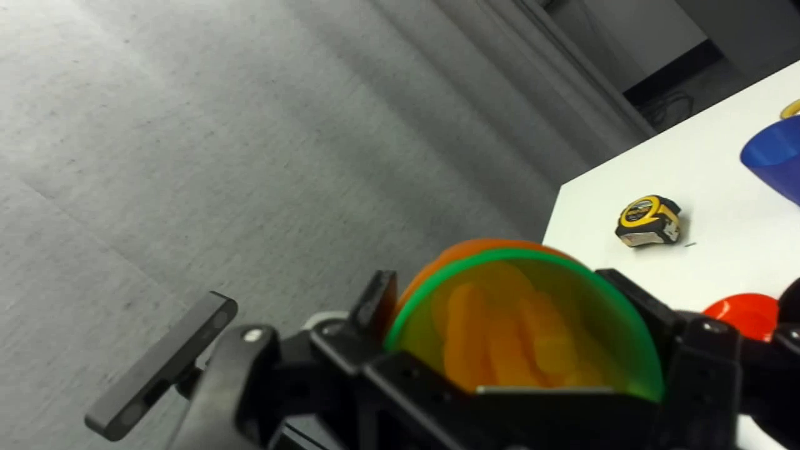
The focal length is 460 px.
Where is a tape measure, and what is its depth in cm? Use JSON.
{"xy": [649, 220], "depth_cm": 63.8}
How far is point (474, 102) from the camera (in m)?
1.706
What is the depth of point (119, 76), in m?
1.072
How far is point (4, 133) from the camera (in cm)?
90.9
